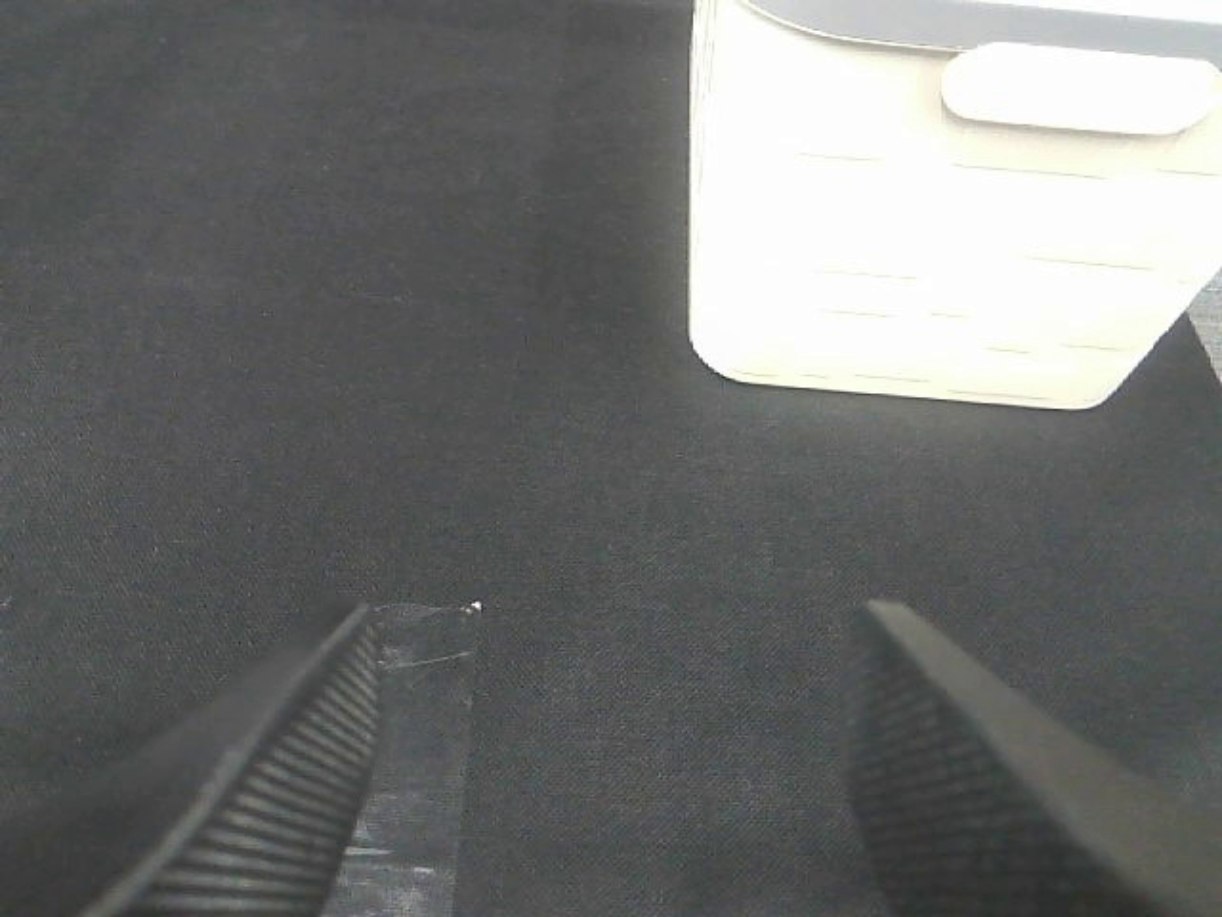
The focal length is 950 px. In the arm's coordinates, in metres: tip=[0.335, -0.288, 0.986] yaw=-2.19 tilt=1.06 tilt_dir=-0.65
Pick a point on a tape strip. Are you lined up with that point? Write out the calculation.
Tape strip: pixel (411, 746)
Spot straight below the gripper: below the picture
Offset right in the picture ≈ -0.058 m
Offset up in the picture ≈ 0.087 m
Picture right, in the arm's axes = (cos(yaw), sin(yaw)) = (cos(-2.19), sin(-2.19)) = (-0.580, -0.814)
Picture up, in the arm's axes = (-sin(yaw), cos(yaw)) = (0.814, -0.580)
Move = offset right * picture right + offset up * picture up = -0.058 * (-0.580, -0.814) + 0.087 * (0.814, -0.580) = (0.104, -0.003) m
Goal = tip + move = (0.335, -0.288) + (0.104, -0.003) = (0.439, -0.291) m
Length of the move = sqrt(0.104^2 + (-0.003)^2) = 0.104 m
Lined up (within 0.02 m)? 0.104 >= 0.02, so no
